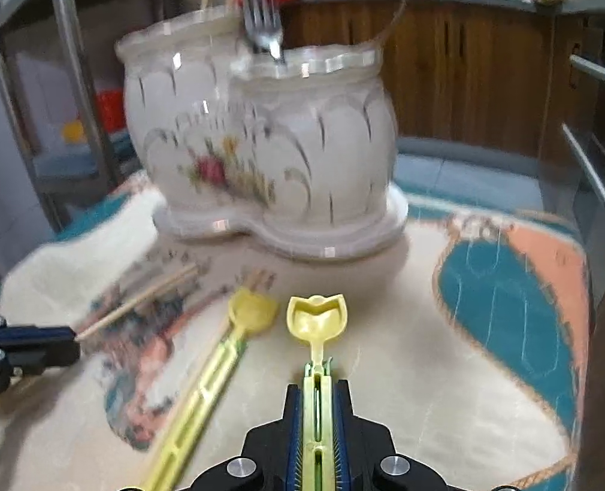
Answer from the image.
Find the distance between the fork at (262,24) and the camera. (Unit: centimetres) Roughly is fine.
20 cm or so.
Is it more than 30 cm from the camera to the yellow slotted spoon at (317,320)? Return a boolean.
False
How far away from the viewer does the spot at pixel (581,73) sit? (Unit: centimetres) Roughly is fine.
I'd say 73 cm.
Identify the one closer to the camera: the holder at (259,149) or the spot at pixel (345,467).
The spot at pixel (345,467), it seems.
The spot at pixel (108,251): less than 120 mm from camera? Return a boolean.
False
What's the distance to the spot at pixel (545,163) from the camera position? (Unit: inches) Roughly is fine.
48 in.
